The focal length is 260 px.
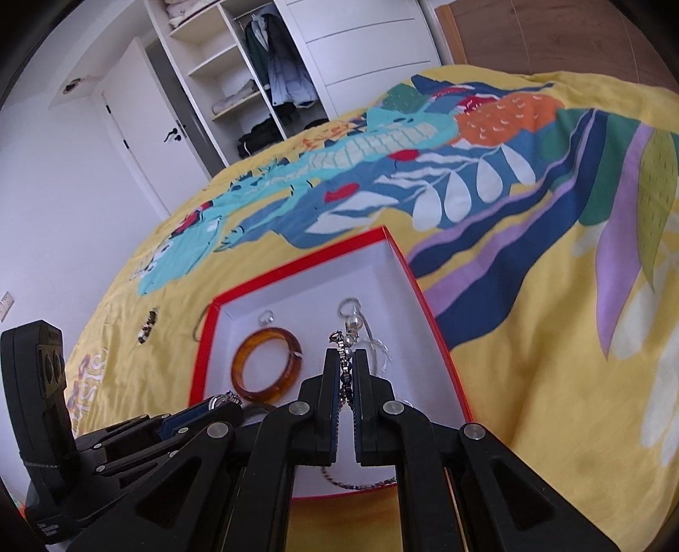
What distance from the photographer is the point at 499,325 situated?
16.7cm

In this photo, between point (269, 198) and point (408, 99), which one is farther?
point (408, 99)

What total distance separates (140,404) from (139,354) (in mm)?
111

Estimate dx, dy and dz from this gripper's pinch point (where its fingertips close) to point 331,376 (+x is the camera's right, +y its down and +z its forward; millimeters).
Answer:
(-7, -3, -31)

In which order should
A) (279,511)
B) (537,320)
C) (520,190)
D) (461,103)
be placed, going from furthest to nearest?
(461,103) → (520,190) → (537,320) → (279,511)

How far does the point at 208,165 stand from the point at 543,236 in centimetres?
203.7

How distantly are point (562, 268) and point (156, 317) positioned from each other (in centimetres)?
56.4

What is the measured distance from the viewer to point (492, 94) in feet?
1.337

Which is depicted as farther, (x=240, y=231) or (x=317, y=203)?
(x=240, y=231)

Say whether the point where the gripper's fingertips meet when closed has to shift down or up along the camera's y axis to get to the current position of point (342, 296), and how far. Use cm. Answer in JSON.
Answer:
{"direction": "up", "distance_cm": 3.0}

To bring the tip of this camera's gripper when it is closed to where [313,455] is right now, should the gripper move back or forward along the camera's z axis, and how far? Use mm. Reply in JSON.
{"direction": "back", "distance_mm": 64}

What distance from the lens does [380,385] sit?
0.305 feet

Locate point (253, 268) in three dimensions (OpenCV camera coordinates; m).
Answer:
(-0.127, -0.029, 0.344)

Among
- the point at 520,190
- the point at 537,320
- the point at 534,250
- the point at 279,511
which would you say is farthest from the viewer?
the point at 520,190

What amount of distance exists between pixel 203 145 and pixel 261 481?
6.816ft

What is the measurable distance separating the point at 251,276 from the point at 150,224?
2.377 metres

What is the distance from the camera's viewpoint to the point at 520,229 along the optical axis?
199mm

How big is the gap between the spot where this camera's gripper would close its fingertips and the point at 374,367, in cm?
6.6

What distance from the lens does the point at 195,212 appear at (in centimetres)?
72.5

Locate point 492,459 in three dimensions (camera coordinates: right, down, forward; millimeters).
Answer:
(40, 46, 52)

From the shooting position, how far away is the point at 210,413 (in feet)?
0.449

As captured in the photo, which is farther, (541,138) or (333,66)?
(333,66)

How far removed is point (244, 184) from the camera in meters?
0.709

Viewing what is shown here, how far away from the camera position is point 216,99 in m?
1.261

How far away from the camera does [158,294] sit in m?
0.435

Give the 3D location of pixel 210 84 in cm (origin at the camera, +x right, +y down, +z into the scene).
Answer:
(-92.2, -139.4, 118.8)

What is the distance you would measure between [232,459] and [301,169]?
63.6 centimetres
